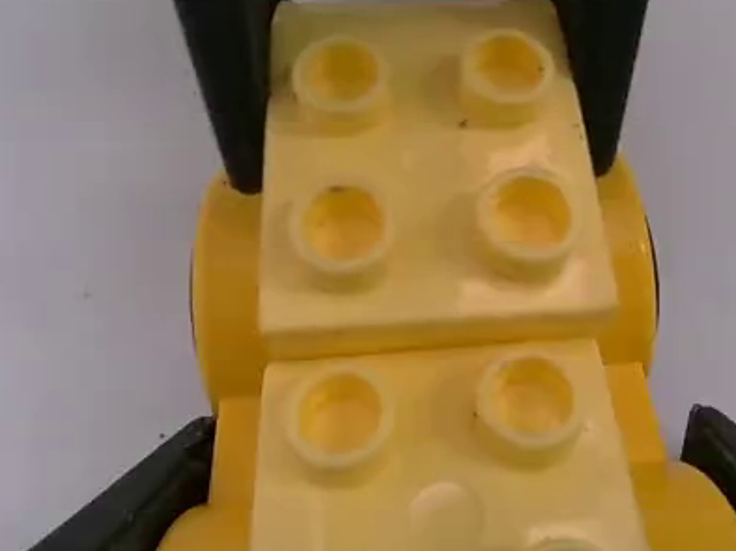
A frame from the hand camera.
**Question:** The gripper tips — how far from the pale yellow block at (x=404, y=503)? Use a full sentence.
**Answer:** Measured at the fingertips, my distance to the pale yellow block at (x=404, y=503) is 36 millimeters.

